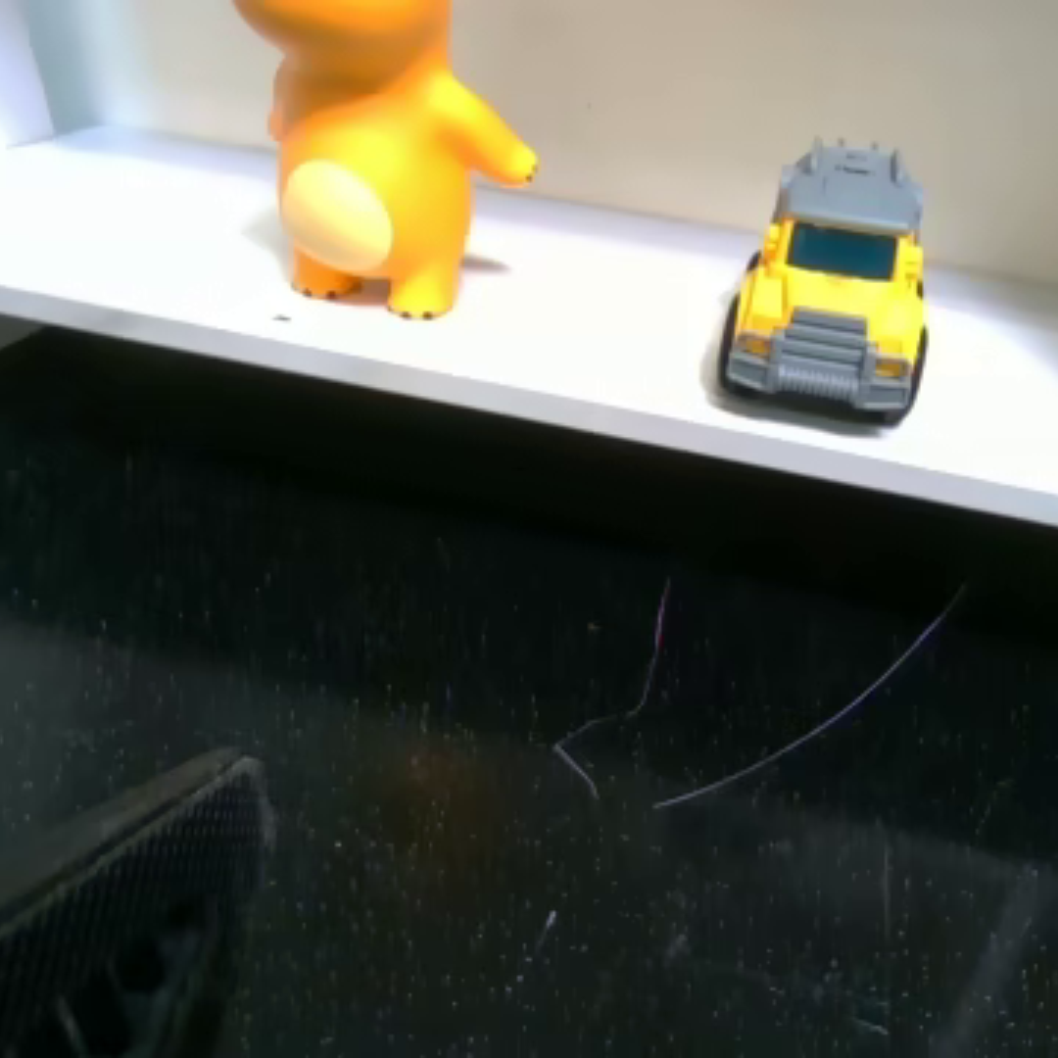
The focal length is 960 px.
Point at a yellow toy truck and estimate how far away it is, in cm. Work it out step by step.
Location: (827, 336)
Edge pixels: (751, 262), (922, 292)
Span in the image = √((922 - 751)² + (292 - 262)²) = 174 px
Real span ≈ 5.3 cm
Depth = focal length × real span / span in the image = 960 × 5.3 / 174 = 29.2 cm
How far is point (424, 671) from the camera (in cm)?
33.0
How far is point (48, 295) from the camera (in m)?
0.33
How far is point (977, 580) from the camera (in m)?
0.41
